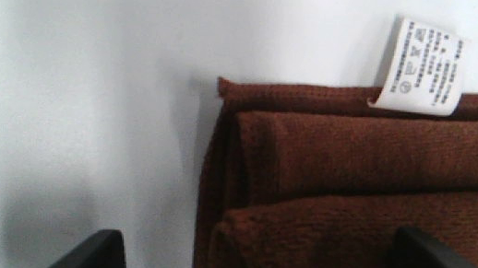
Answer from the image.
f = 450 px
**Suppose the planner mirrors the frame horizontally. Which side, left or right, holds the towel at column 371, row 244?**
left

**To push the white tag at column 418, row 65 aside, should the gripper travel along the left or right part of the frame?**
right

